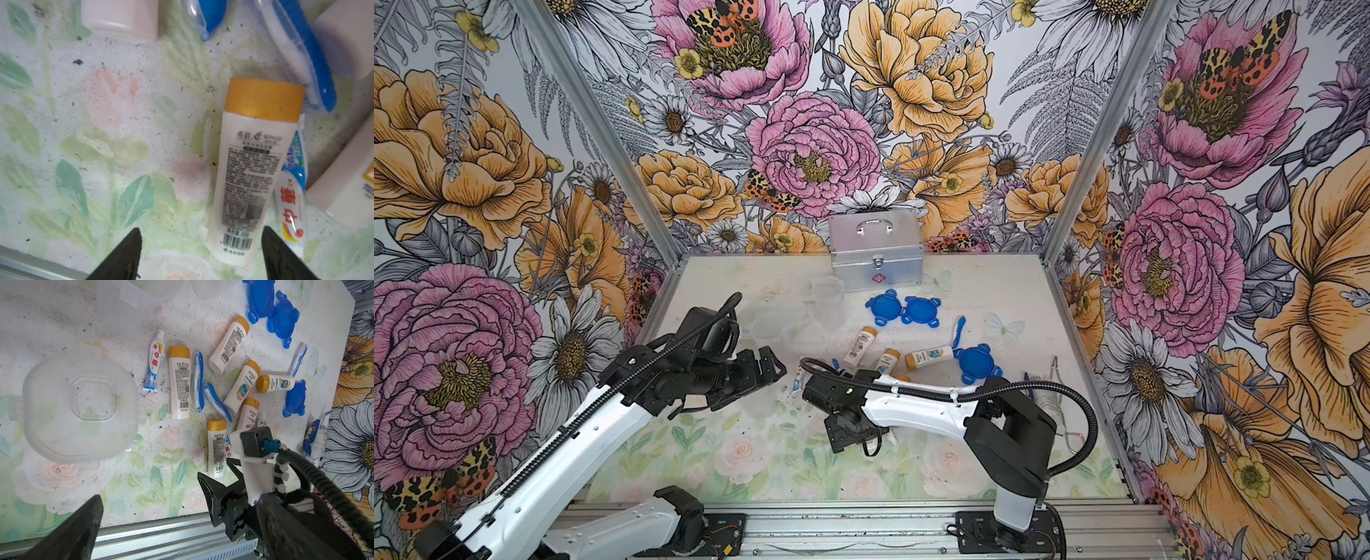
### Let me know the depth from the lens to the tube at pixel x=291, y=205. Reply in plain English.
Somewhere near 4.5 inches.

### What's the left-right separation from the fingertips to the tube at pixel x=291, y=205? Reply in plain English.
About 2.5 inches to the right, I think.

